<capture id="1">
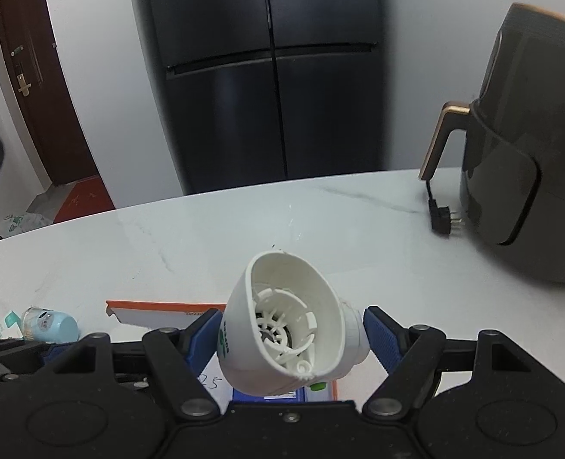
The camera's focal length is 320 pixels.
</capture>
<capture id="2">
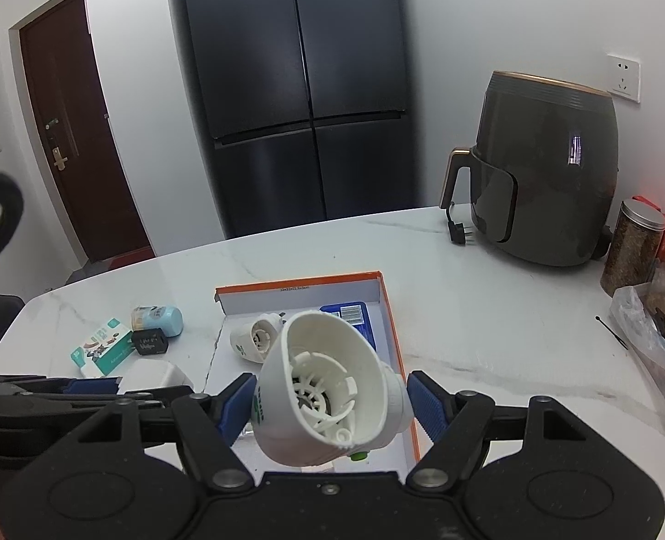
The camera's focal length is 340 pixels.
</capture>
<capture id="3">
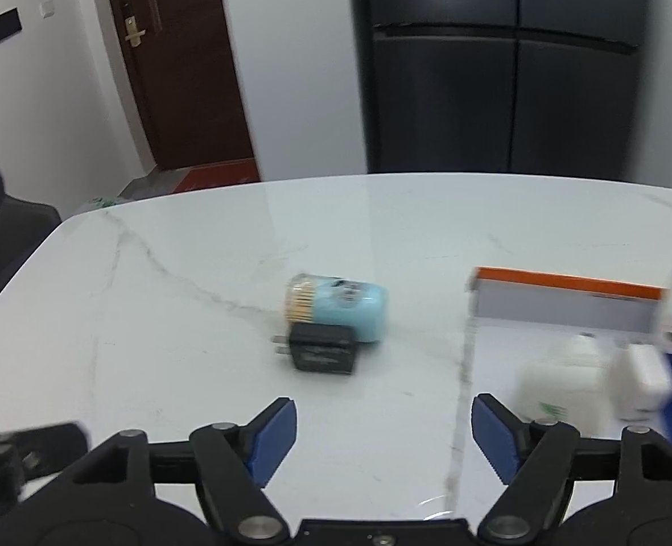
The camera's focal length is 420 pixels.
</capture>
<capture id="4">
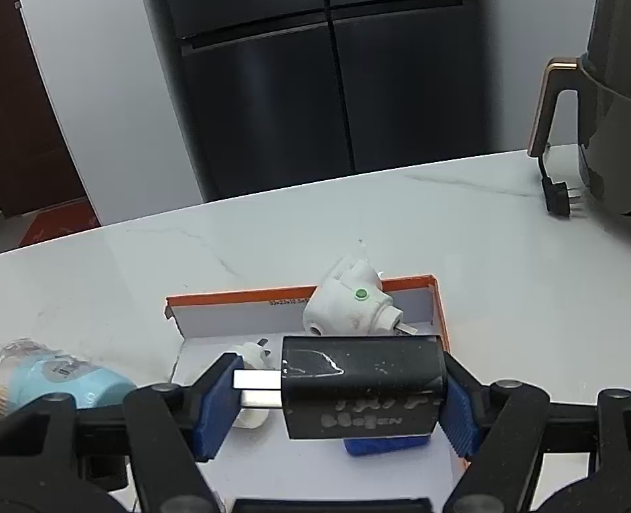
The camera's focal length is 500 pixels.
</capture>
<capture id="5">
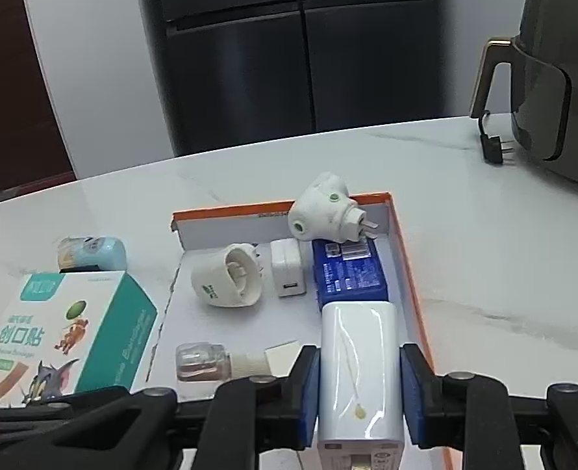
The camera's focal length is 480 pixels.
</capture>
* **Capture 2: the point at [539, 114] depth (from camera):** 376 mm
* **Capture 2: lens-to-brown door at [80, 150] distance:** 1819 mm
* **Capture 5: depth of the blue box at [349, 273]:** 413 mm
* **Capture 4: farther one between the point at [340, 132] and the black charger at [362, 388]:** the point at [340, 132]
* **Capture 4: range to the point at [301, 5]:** 1186 mm
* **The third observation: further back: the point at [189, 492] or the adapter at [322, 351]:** the adapter at [322, 351]
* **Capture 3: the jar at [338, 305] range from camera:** 298 mm
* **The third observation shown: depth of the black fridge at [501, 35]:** 1001 mm
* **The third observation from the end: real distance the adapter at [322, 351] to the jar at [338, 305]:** 34 mm
